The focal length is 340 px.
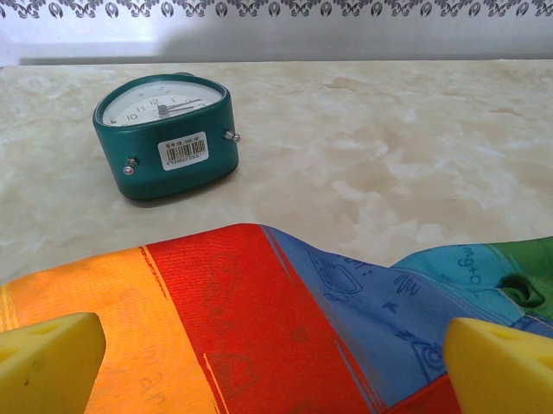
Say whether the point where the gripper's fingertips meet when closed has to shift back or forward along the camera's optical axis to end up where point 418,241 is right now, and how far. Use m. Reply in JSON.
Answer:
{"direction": "forward", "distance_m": 0.120}

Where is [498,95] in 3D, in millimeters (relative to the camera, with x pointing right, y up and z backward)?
(233, 118, -345)

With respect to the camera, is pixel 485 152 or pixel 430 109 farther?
pixel 430 109

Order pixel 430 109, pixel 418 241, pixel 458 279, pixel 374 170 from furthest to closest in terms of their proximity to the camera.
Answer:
pixel 430 109, pixel 374 170, pixel 418 241, pixel 458 279

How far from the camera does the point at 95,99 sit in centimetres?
32.2

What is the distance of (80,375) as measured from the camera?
8.6cm

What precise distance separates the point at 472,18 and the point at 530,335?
45.5 cm

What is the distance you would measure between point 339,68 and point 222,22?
0.143 meters

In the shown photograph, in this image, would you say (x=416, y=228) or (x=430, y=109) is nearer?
(x=416, y=228)

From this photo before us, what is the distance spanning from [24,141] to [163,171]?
0.154 metres

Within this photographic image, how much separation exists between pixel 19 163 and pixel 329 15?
349 millimetres

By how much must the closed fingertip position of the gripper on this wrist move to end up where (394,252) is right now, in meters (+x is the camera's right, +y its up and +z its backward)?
(0.075, 0.008, -0.113)

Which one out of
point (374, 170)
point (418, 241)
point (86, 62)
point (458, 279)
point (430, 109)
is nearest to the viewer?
point (458, 279)

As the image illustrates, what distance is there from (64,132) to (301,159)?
7.96 inches

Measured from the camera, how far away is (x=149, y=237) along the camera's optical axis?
8.31 inches

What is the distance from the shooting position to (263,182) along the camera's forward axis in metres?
0.247

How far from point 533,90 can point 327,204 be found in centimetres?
29.1

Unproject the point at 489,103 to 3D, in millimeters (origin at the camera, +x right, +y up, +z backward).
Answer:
(217, 106, -333)

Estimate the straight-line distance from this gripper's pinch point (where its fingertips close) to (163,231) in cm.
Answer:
14.0

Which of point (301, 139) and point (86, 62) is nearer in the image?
point (301, 139)

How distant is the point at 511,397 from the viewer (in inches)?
2.75

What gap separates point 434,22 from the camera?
404 millimetres

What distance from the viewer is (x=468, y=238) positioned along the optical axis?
0.706 ft

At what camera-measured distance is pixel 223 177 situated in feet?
0.819

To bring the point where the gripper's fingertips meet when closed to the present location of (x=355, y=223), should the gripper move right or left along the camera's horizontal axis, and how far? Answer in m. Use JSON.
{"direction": "right", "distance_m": 0.055}

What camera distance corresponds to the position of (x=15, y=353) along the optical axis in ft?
0.231

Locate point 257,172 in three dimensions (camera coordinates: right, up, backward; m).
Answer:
(-0.010, 0.028, -0.255)
